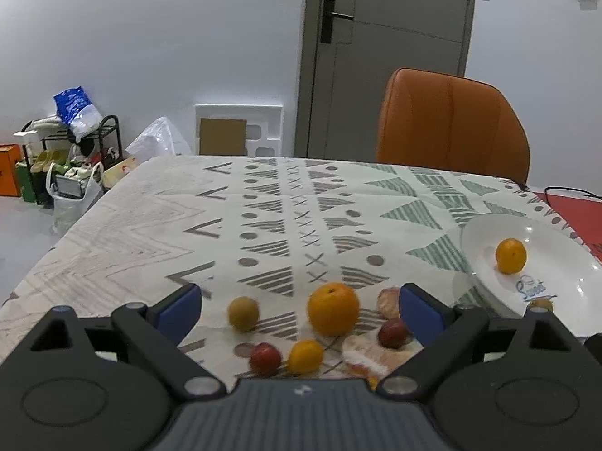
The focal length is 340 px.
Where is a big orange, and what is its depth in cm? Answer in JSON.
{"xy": [333, 306], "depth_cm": 24.3}
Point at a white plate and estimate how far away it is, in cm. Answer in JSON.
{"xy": [560, 269], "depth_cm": 31.4}
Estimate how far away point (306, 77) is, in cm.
160.4
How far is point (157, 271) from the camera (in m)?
0.288
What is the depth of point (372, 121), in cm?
172.2
